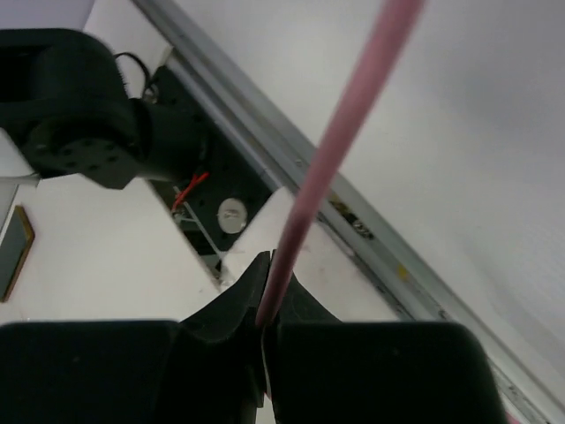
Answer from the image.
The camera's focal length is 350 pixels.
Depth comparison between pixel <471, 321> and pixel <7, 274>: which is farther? Pixel <7, 274>
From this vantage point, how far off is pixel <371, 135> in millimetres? 227mm
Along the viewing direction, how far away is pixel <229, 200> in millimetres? 288mm
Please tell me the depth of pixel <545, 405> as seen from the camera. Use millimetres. 170mm
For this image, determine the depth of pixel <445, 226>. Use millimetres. 199mm
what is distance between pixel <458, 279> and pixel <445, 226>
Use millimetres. 30mm
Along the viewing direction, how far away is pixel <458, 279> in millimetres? 194mm
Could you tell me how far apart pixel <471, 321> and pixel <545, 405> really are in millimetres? 47mm
